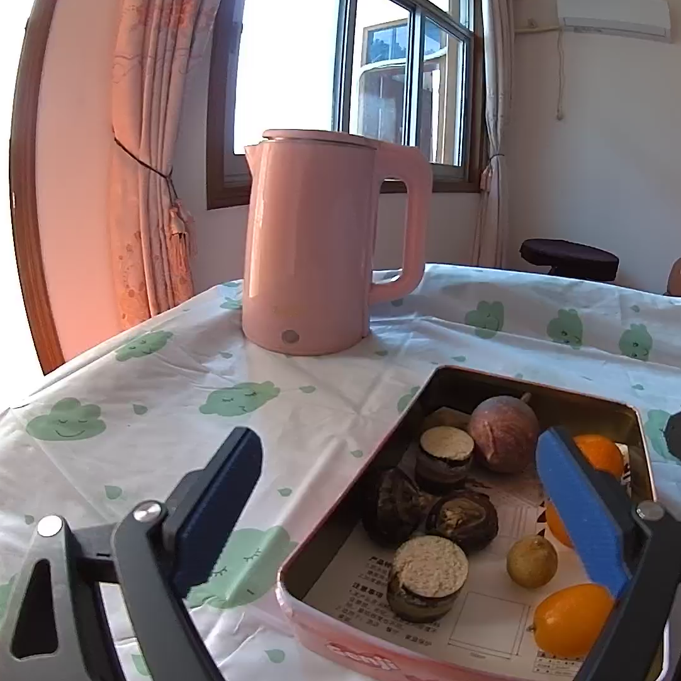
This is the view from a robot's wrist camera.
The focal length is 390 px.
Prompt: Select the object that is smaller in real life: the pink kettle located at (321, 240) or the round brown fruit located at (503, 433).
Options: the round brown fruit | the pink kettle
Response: the round brown fruit

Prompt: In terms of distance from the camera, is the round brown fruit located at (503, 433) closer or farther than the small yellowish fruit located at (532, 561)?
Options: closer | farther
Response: farther

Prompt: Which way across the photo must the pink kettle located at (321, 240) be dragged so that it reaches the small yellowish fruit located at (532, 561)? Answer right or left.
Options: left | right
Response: right

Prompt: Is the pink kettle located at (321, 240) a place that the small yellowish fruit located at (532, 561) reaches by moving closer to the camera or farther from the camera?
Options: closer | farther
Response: farther

